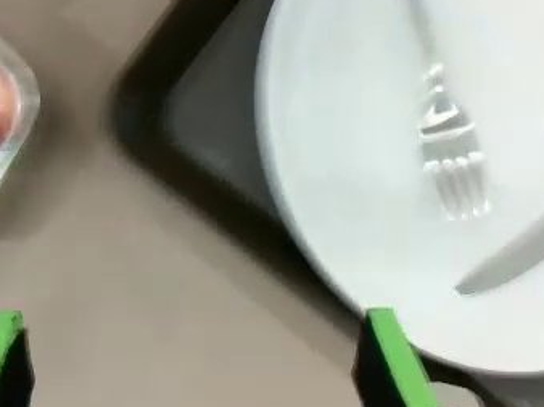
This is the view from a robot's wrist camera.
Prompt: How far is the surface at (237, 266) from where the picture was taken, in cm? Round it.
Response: approximately 30 centimetres

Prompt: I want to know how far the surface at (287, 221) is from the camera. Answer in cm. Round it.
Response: approximately 29 centimetres

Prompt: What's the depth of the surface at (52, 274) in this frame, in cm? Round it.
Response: approximately 31 centimetres

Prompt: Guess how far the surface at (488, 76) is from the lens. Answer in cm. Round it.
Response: approximately 27 centimetres

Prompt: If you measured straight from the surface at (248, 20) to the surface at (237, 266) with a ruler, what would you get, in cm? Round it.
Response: approximately 13 centimetres

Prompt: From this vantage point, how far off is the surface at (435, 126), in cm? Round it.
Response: approximately 28 centimetres

